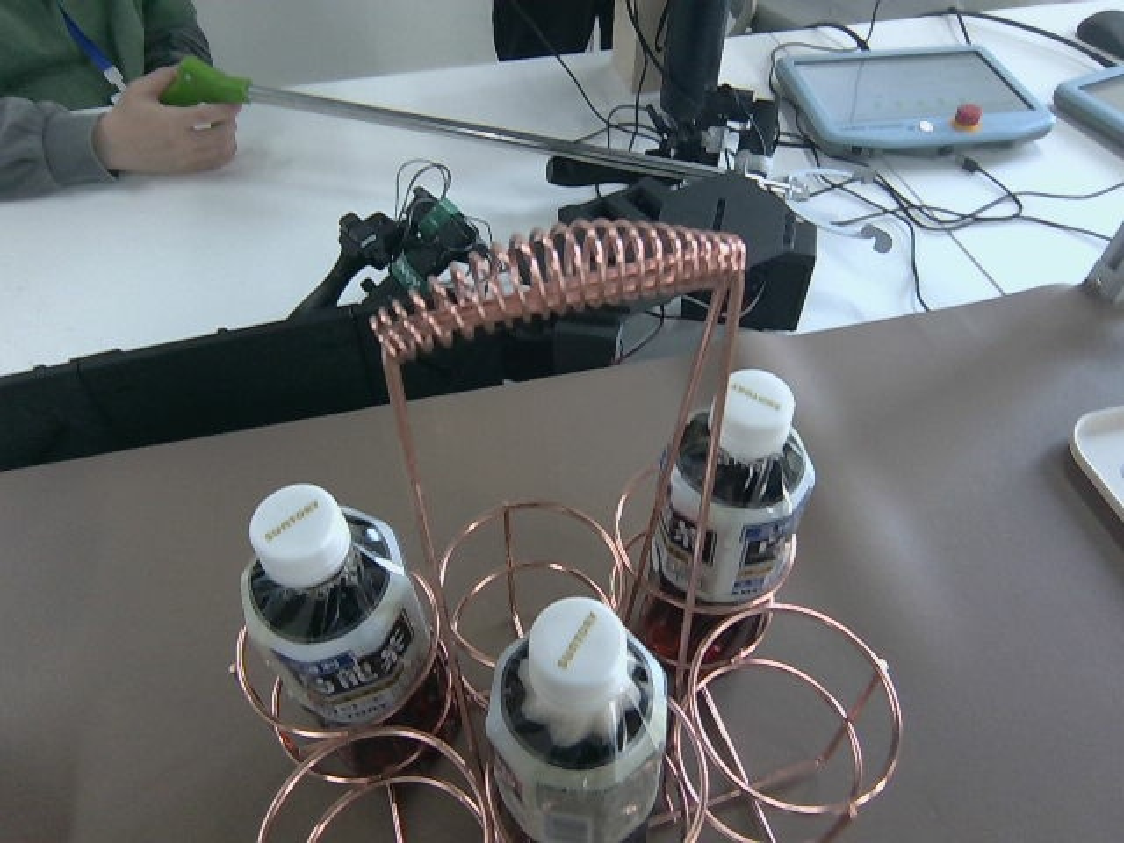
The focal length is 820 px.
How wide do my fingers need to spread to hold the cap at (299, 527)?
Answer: roughly 3.0 cm
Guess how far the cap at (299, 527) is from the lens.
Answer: Somewhere near 26.9 cm.
